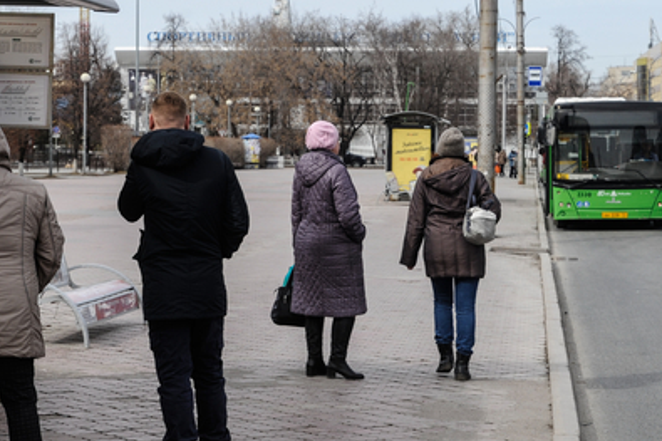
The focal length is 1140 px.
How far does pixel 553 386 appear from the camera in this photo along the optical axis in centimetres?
783

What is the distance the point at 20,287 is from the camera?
204 inches

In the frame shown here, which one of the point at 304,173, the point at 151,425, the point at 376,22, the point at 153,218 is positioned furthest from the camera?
the point at 376,22

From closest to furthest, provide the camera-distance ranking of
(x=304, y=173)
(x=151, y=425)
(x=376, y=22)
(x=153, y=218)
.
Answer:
(x=153, y=218), (x=151, y=425), (x=304, y=173), (x=376, y=22)

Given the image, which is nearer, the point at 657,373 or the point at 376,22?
the point at 657,373

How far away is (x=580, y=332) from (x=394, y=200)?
24.2 meters

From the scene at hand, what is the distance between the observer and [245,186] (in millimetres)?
43004

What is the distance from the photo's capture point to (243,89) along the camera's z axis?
248ft

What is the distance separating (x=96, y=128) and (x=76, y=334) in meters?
66.4

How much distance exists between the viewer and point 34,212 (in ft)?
17.2

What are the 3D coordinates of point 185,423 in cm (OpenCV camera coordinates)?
(-69, 96, 552)

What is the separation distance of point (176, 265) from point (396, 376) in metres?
3.18

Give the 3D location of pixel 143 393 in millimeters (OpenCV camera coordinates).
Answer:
(-1232, 1129, 7636)

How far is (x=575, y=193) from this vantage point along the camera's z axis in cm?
2358

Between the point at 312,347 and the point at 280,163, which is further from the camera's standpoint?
the point at 280,163

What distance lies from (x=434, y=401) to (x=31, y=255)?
10.6ft

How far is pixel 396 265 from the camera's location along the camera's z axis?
16.2 meters

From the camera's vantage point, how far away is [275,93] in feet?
250

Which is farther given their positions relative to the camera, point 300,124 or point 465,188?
point 300,124

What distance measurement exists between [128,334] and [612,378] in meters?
4.17

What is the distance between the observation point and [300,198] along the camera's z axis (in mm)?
8130

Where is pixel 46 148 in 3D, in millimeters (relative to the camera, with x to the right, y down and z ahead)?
(-17919, -4550, 72116)

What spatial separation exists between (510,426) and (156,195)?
266cm
